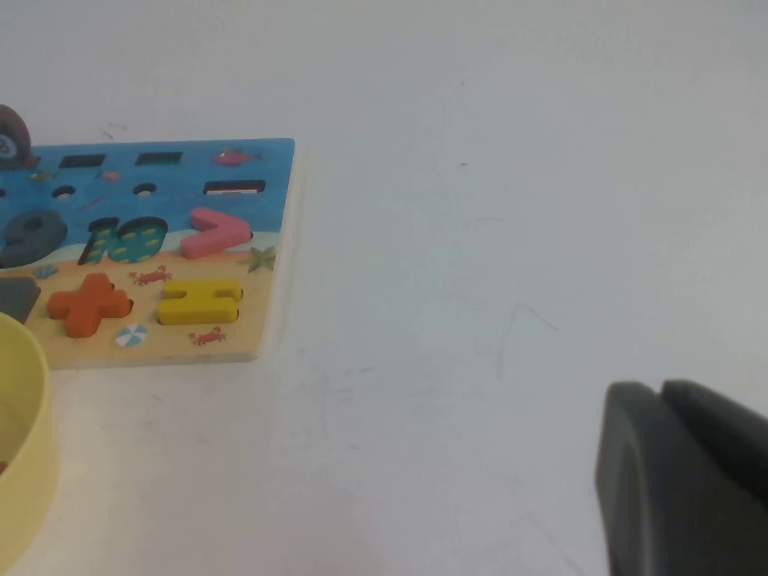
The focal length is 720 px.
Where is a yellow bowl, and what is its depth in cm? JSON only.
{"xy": [19, 455], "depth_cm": 21.9}
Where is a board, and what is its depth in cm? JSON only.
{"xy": [265, 167], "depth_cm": 41.9}
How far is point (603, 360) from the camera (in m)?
0.300
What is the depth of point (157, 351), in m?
0.313
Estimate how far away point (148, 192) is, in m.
0.405
